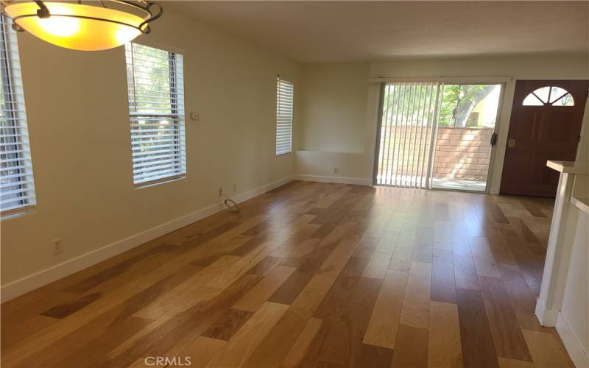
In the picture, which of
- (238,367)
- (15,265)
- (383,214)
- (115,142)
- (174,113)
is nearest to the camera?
(238,367)

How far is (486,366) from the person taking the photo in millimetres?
1897

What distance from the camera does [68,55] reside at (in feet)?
8.77

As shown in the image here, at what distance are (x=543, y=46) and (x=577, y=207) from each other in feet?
13.5

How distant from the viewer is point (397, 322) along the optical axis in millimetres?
2285

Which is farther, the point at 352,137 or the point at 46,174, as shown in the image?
the point at 352,137

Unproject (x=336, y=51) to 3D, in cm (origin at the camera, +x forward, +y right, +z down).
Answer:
(584, 70, -222)

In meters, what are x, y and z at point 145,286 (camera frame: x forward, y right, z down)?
(2.67, -1.14, 0.79)

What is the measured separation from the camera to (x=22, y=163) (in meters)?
2.48

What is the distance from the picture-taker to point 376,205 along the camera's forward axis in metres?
5.43

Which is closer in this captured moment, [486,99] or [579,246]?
[579,246]

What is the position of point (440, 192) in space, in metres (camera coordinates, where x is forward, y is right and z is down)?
(6.53, 2.75, 0.16)

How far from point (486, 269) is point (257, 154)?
3770 millimetres

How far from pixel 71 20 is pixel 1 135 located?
164cm

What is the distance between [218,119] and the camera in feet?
15.3

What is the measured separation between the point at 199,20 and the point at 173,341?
11.5ft

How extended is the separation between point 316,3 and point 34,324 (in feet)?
11.0

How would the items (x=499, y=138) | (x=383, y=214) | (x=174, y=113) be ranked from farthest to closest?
(x=499, y=138) > (x=383, y=214) > (x=174, y=113)

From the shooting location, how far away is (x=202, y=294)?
8.44 ft

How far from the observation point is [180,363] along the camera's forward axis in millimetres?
1872

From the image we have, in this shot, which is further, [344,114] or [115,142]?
[344,114]

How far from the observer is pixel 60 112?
2.66 m

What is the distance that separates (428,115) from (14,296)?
21.1 ft
